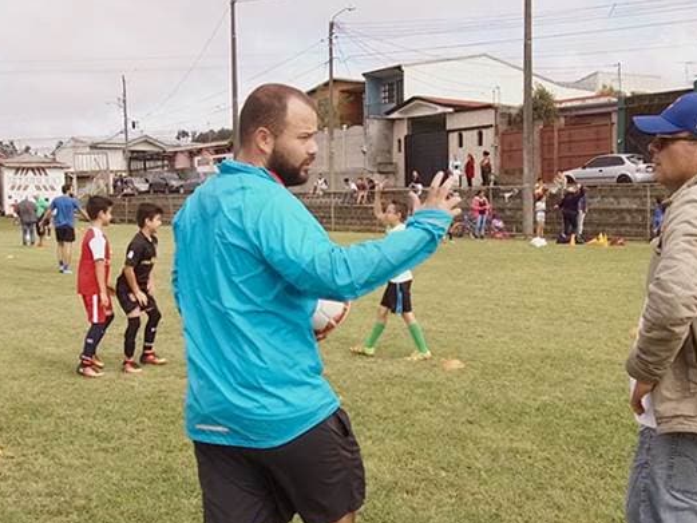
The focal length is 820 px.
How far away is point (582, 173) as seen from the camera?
31.6 meters

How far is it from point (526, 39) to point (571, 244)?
252 inches

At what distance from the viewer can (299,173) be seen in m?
2.68

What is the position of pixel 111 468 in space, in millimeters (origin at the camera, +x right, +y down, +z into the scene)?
(-1468, 1286, 5125)

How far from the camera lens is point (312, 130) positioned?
8.80 feet

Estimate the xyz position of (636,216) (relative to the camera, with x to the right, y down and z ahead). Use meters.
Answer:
(8.51, -1.35, 24.08)

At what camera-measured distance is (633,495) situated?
266 centimetres

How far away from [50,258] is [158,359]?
14.9 m

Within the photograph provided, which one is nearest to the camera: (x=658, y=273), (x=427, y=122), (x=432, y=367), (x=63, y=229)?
(x=658, y=273)

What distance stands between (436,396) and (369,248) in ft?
14.7

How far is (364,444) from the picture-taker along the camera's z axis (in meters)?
5.47

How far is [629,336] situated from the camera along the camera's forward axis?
9054 mm

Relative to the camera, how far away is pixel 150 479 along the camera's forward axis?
4919 mm

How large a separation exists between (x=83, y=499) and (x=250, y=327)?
2.70 metres

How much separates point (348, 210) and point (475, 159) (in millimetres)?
9694

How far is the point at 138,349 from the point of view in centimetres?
910

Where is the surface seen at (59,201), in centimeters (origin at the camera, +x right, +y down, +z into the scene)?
(-669, -140, 1913)

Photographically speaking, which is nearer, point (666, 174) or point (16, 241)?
point (666, 174)

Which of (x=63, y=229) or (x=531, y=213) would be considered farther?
(x=531, y=213)

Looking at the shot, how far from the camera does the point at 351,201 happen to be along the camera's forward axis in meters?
34.3

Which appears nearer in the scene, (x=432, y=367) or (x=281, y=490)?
(x=281, y=490)

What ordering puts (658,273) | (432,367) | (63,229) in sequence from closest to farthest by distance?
1. (658,273)
2. (432,367)
3. (63,229)

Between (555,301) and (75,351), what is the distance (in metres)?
6.68
